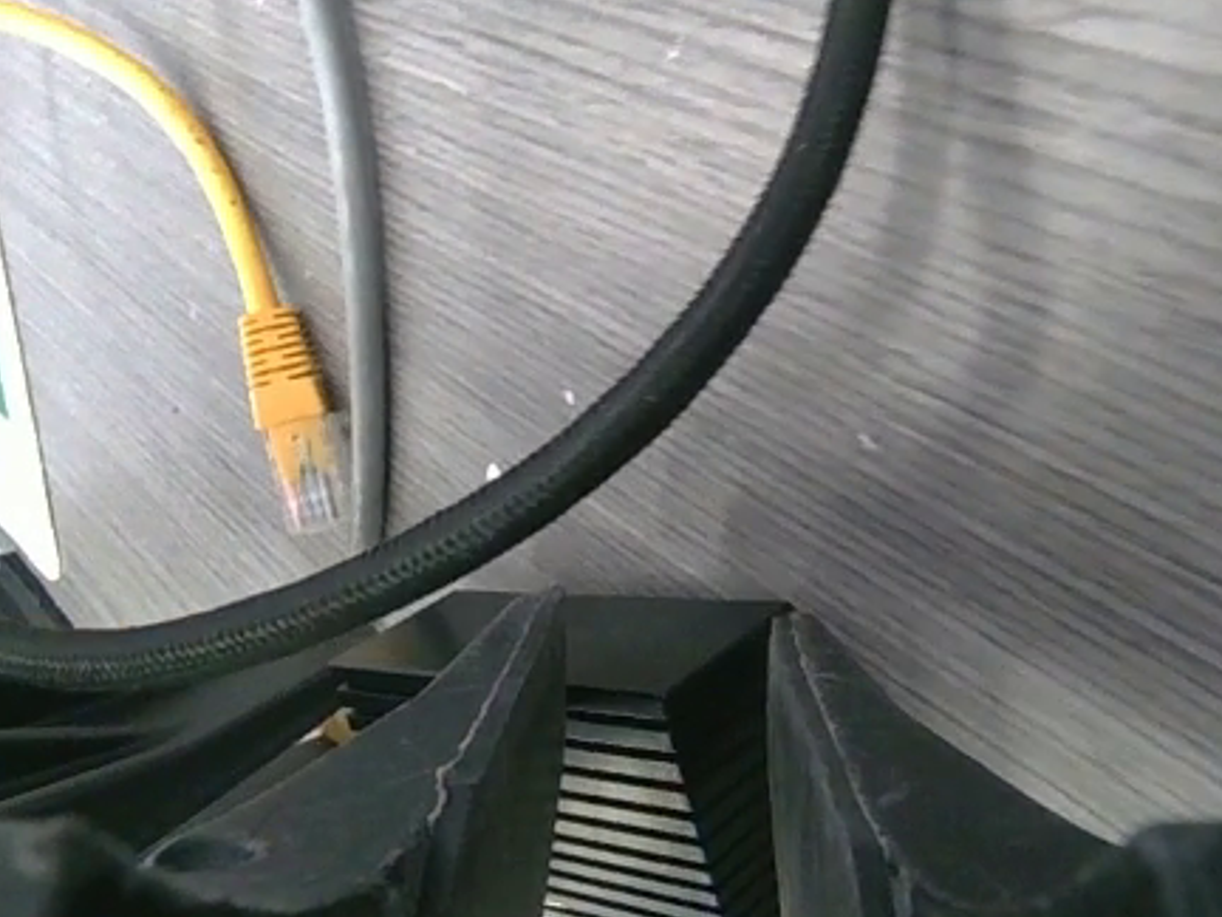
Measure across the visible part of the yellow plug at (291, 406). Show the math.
Real span ≈ 4.5 cm
Opposite edges: (260, 312), (330, 521)
Apparent span = √((330 - 260)² + (521 - 312)²) = 220 px
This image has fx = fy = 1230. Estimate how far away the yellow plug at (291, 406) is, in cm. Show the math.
Depth = focal length × real span / apparent span = 1230 × 4.5 / 220 = 25.2 cm
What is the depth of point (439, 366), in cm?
21.0
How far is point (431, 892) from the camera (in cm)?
7.2
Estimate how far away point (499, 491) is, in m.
0.12
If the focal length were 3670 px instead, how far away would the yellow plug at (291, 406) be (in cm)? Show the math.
Depth = focal length × real span / apparent span = 3670 × 4.5 / 220 = 75.1 cm
